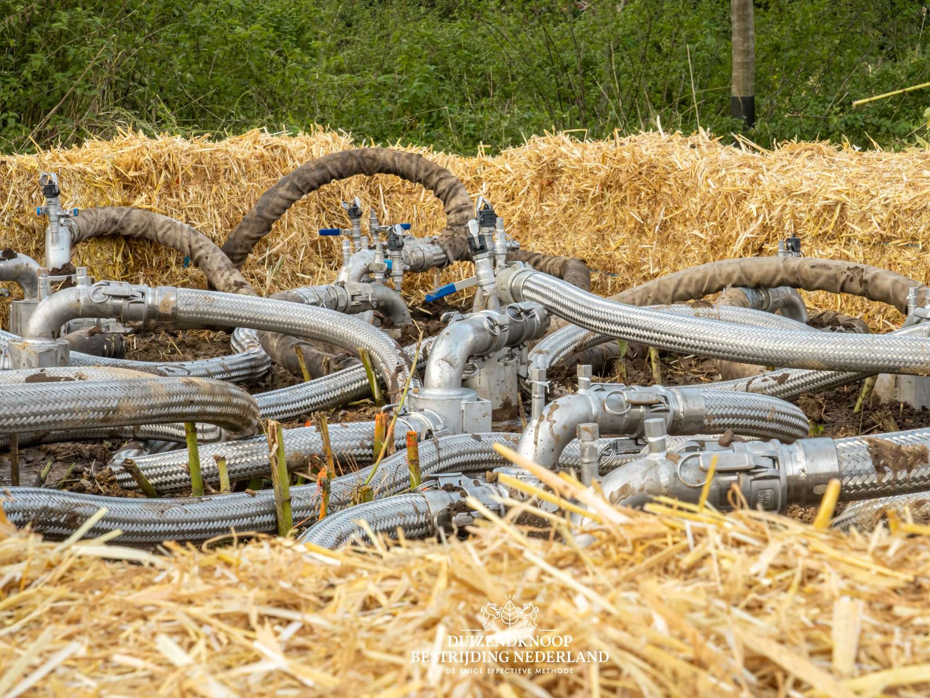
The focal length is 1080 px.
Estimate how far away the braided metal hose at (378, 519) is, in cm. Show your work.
Edges: (303, 532), (436, 516)
True size ~ 37.9 cm
Size in the image = sqrt((436 - 303)**2 + (532 - 516)**2) = 134 px
Distance from the camera = focal length * true size / size in the image = 1080 * 37.9 / 134 = 305.5 cm
